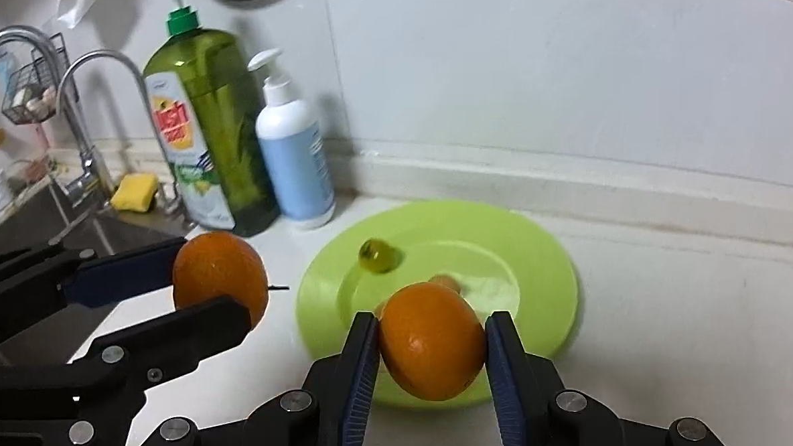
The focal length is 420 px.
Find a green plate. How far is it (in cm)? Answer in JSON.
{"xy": [532, 260], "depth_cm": 34.0}
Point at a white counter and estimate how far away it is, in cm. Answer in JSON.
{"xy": [726, 321], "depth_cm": 27.1}
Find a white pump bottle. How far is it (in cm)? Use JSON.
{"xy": [295, 160], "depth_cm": 37.8}
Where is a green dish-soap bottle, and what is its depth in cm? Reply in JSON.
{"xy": [203, 133], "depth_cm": 35.0}
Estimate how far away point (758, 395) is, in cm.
21.0
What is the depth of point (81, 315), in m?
0.34
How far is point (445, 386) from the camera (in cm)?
10.6
